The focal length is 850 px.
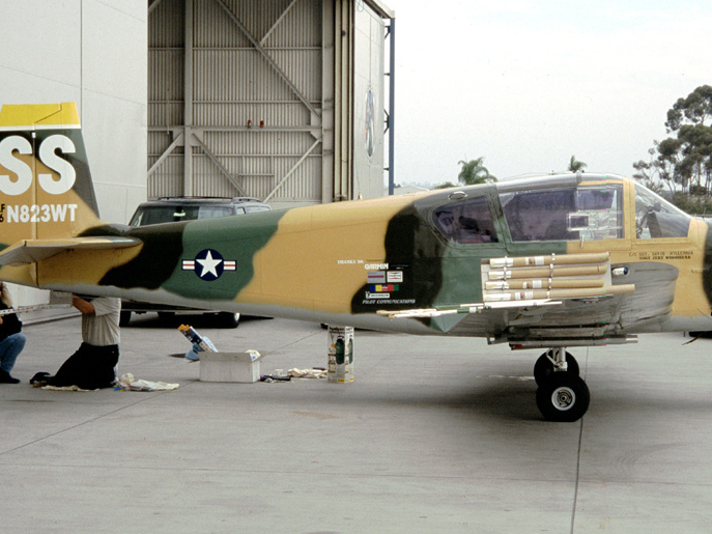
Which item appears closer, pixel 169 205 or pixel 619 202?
pixel 619 202

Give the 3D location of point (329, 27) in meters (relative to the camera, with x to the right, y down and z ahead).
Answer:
(-0.92, -8.22, 29.12)

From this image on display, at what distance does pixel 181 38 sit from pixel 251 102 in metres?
3.31

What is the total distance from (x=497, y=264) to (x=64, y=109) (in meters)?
4.91

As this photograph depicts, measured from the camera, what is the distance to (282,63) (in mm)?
29720

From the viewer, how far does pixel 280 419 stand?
804cm

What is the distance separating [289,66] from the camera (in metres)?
29.7

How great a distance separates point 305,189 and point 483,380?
20.7 metres

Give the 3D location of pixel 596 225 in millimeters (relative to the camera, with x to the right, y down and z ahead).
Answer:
(2226, -383, 7732)

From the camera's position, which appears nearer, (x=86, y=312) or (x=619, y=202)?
(x=619, y=202)

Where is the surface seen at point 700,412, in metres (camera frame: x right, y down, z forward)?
(3.32, 1.40, 8.04)

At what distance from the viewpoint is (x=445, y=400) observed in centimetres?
880

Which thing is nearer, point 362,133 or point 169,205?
point 169,205

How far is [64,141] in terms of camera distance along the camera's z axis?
9.12m

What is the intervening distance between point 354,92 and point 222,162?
5.28 m

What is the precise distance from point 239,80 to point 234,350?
63.6 feet

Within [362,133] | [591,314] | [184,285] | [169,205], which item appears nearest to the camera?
[591,314]

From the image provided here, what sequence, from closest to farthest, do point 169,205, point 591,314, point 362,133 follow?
point 591,314 < point 169,205 < point 362,133

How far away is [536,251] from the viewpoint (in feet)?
25.6

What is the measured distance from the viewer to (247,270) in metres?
8.73

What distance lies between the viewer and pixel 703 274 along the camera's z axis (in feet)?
25.5

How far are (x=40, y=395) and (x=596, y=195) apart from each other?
238 inches

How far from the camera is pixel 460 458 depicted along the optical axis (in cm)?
656
